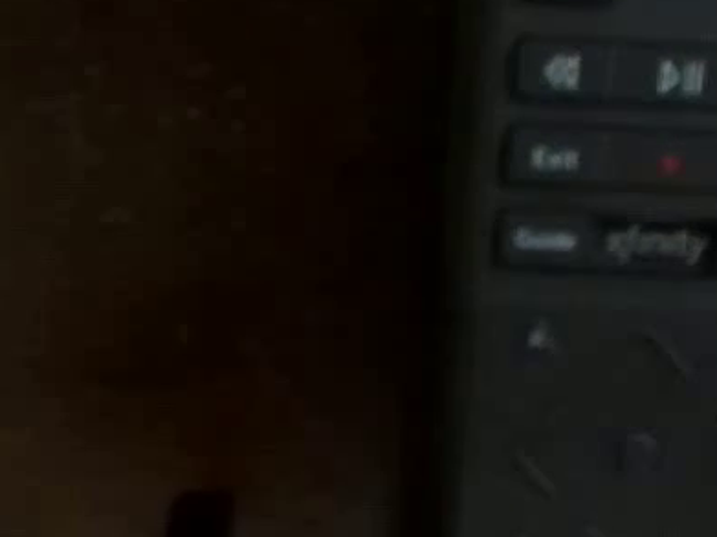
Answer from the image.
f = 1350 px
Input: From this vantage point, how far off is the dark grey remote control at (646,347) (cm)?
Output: 15.2 cm
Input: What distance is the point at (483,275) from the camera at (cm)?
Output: 15.0 cm
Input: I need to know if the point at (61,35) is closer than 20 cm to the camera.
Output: yep
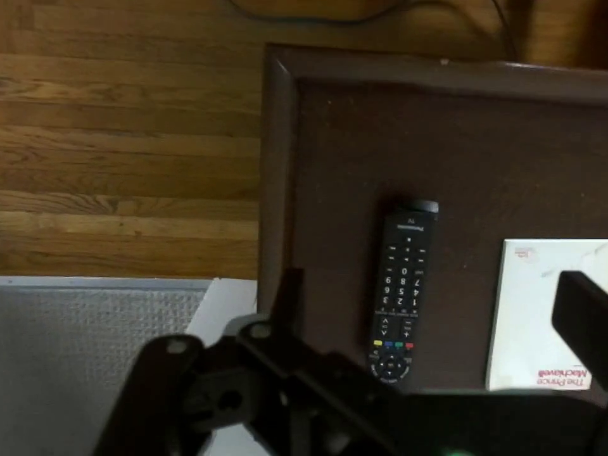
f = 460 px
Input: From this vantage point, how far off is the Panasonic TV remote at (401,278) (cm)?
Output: 45.2 cm
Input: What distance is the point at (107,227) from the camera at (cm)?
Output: 121.9 cm
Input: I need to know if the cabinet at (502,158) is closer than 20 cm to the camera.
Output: nope
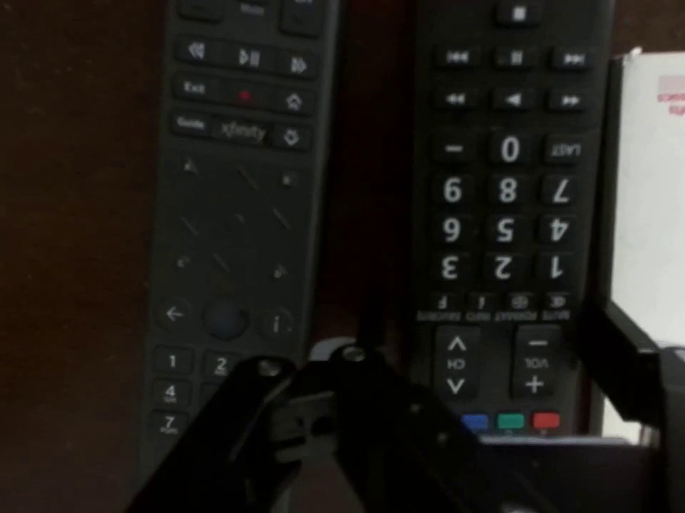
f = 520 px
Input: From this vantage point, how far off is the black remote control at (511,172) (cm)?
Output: 13.3 cm
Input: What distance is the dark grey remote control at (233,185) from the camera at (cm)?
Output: 14.1 cm
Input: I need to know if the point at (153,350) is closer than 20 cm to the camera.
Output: yep
